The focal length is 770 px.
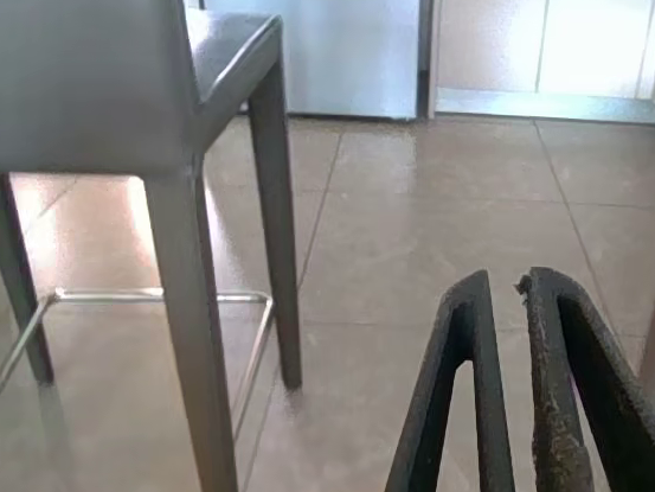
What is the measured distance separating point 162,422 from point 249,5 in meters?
1.483

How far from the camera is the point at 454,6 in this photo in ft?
7.477

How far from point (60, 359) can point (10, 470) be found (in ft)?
0.833

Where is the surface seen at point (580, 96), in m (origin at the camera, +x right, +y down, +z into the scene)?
(0.796, -0.470, 2.347)

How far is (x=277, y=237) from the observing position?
42.29 inches

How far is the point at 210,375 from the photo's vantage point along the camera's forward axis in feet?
2.328

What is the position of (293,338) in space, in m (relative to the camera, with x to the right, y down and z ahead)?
(-0.047, 0.140, 1.164)

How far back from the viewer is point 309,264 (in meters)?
1.596

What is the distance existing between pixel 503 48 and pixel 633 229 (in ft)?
2.713

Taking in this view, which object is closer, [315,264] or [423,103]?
[315,264]

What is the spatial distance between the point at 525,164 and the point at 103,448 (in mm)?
1386

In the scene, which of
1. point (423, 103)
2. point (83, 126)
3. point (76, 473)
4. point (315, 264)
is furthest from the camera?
point (423, 103)

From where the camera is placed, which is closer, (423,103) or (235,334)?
(235,334)

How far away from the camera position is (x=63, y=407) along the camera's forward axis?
3.945ft

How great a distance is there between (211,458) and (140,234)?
1.026 m

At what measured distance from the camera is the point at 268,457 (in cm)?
108.8

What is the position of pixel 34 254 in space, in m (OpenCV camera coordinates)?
(-0.569, 0.022, 1.634)

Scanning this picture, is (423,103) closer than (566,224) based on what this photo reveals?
No

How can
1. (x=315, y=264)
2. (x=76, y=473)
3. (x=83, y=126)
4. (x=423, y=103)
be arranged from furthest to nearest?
(x=423, y=103) > (x=315, y=264) > (x=76, y=473) > (x=83, y=126)

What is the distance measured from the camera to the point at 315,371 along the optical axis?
1265mm

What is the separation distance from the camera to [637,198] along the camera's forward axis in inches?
73.87

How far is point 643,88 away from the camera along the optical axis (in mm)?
2297

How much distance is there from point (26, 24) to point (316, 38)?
180.9 centimetres
